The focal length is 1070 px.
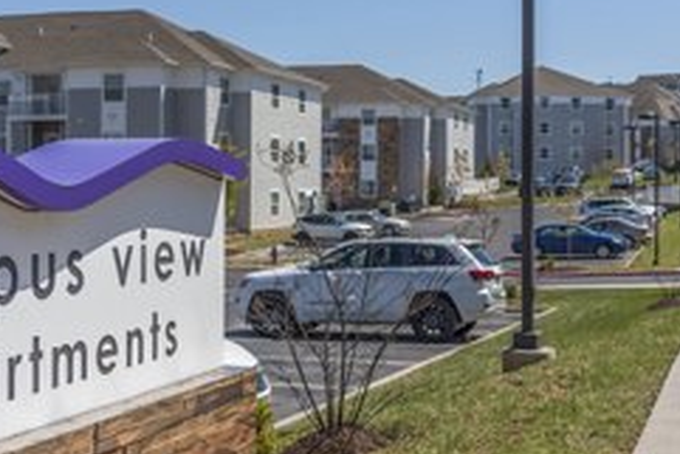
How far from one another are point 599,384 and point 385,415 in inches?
76.2

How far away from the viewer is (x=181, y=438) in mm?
5122

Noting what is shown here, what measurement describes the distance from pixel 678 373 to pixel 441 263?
8.33 metres

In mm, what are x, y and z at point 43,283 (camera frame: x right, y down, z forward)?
(-1217, 229, 4412)

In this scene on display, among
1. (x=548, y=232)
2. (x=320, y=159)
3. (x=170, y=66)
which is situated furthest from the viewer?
(x=320, y=159)

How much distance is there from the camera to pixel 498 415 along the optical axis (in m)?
8.46

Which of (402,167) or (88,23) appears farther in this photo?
(402,167)

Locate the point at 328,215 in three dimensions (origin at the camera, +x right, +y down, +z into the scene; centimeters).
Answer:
(-52, -53, 4814)

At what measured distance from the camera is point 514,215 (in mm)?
58591

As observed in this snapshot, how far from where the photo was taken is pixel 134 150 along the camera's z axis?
5.01 metres

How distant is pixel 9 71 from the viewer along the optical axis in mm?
52057

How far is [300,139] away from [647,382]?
51.4 meters

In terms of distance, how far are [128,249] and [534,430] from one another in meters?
3.95

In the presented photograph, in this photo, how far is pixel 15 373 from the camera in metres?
4.21

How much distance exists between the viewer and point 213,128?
5172cm

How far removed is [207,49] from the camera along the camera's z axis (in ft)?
177

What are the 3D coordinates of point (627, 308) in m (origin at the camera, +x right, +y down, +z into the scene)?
(4.79, 1.35, 18.03)

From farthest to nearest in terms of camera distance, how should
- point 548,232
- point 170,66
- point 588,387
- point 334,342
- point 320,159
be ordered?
point 320,159 → point 170,66 → point 548,232 → point 334,342 → point 588,387

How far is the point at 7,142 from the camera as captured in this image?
52.7 metres

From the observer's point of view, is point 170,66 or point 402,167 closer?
point 170,66

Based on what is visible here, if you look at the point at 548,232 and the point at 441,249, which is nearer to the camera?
the point at 441,249

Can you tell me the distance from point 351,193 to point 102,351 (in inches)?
2581

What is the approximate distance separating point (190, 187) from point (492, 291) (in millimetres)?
12998
